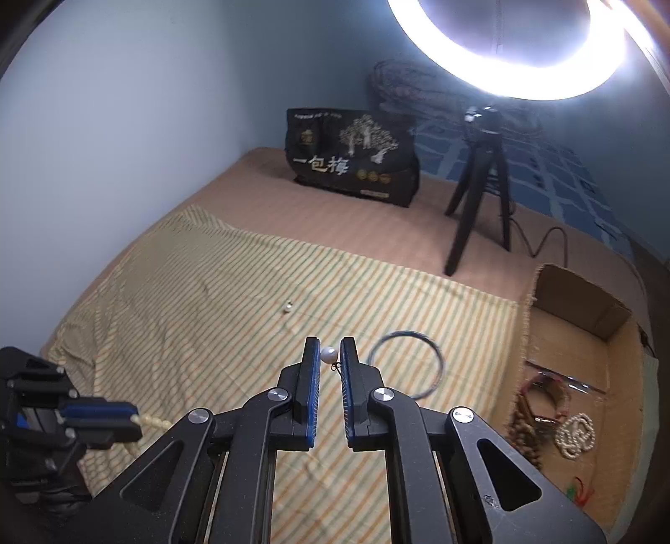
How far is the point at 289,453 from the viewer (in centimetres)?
17.2

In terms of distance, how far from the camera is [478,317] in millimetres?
236

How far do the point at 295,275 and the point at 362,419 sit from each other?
0.24 metres

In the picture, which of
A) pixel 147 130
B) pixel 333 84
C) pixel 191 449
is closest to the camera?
pixel 191 449

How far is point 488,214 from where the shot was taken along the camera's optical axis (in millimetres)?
357

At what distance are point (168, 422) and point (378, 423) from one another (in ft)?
0.69

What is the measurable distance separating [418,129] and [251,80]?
537mm

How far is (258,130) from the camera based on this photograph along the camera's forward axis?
590 mm

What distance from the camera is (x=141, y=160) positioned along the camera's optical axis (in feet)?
1.24

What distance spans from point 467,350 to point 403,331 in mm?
68

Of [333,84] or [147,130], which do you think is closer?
[147,130]

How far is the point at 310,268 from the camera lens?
30.9 centimetres

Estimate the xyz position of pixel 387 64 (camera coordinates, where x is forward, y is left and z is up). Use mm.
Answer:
(726, -224, 829)

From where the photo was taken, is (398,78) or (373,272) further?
(398,78)

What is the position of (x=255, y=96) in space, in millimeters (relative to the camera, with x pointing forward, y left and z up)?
(524, 192, 469)

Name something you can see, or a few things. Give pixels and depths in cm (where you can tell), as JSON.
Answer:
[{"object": "ring light", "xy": [514, 50]}, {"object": "striped sheet", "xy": [210, 301], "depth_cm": 29.0}, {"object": "bed", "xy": [260, 218], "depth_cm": 40.1}]

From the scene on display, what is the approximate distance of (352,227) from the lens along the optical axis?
1.186ft

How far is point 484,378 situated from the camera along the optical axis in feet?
0.63
